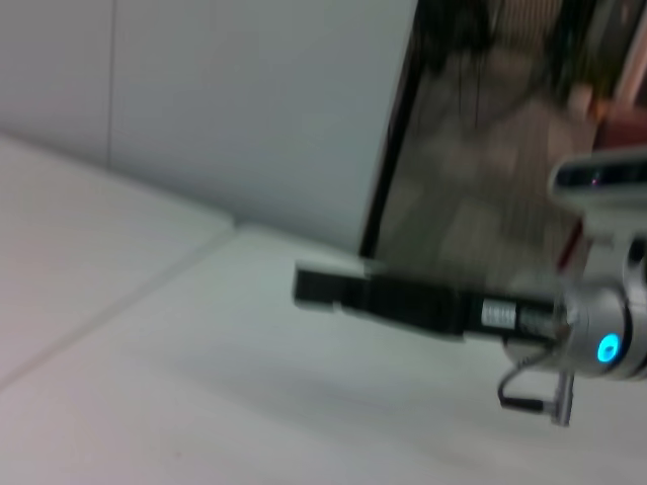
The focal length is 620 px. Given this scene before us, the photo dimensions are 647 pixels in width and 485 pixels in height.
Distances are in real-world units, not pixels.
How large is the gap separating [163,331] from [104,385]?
8.2 centimetres

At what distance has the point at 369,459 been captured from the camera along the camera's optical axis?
45.0 centimetres

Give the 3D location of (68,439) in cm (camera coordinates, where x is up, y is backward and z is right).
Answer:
(-13.1, -41.1, -16.9)

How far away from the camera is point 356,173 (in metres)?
0.805

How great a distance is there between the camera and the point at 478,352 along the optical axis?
0.603m

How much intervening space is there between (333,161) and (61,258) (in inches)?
14.04

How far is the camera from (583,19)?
7.759 ft

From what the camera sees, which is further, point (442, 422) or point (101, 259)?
point (101, 259)

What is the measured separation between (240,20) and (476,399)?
522 millimetres

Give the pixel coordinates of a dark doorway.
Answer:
(485, 122)

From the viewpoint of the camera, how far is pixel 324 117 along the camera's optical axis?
0.786 meters

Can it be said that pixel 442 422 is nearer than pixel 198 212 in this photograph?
Yes

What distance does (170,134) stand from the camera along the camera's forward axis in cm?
84.5

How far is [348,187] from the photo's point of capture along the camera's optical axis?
81.5 centimetres

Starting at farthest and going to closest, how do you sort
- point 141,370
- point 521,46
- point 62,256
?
1. point 521,46
2. point 62,256
3. point 141,370

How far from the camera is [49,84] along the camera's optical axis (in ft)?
2.815

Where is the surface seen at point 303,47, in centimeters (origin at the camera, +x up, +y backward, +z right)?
(23.9, -75.8, -2.5)

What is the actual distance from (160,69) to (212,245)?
0.273 m
